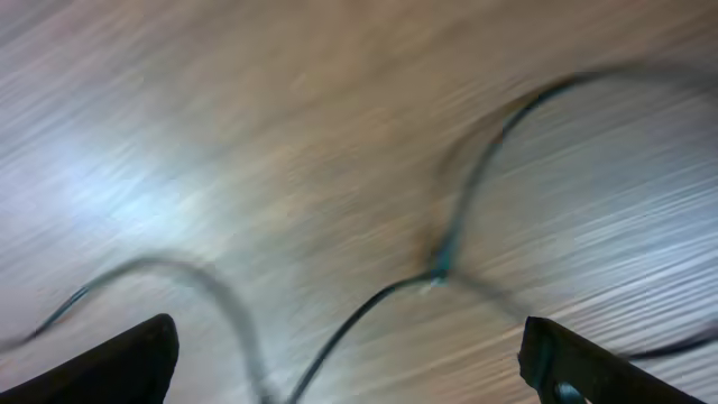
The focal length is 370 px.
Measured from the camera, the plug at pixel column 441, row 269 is 0.21 m away.
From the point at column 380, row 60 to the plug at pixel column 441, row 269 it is 0.12 m.
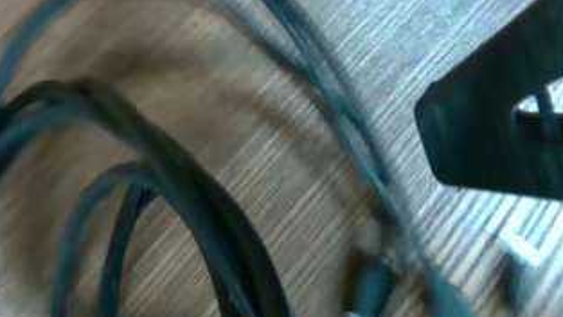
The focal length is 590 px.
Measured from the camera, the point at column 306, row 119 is 0.19 m away.
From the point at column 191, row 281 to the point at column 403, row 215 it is 0.08 m.
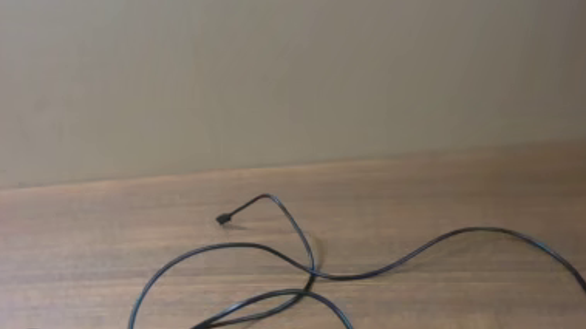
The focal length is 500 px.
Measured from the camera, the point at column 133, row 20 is 0.60 m away.
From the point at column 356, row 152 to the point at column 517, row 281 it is 0.29 m.
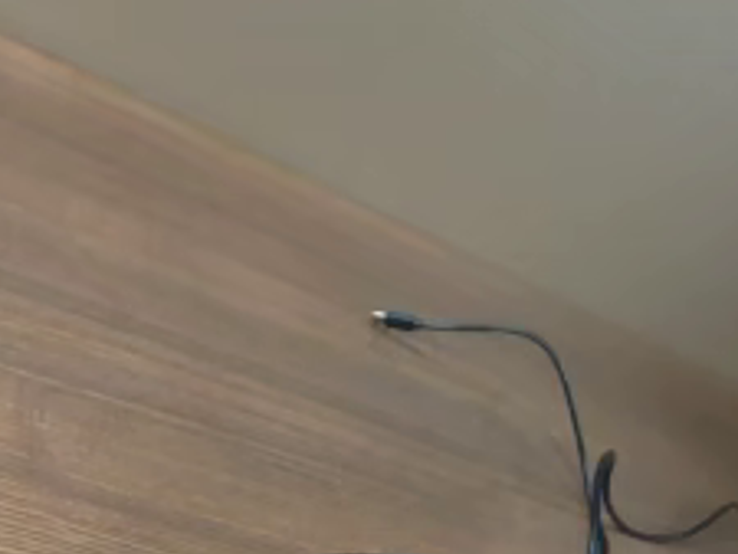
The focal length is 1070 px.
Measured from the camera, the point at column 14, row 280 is 0.41 m away.
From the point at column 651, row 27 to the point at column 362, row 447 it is 0.35 m.
